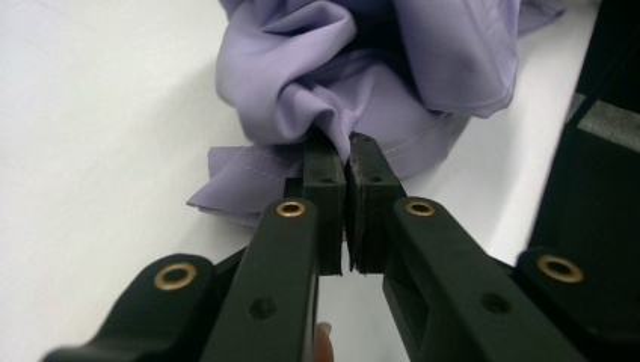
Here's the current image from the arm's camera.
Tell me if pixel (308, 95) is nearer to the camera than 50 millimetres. No
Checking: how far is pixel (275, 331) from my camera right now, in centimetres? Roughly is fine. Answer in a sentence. Along the camera's viewing axis, pixel (275, 331) is 5 centimetres out.
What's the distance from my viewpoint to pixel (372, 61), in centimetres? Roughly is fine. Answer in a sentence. In this image, the depth of pixel (372, 61) is roughly 14 centimetres.
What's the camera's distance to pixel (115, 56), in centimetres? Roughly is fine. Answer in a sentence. From where the picture was taken, pixel (115, 56) is about 20 centimetres away.
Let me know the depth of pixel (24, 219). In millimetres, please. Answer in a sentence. Measured from the camera, pixel (24, 219) is 132 millimetres away.
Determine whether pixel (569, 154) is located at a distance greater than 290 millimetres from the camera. No
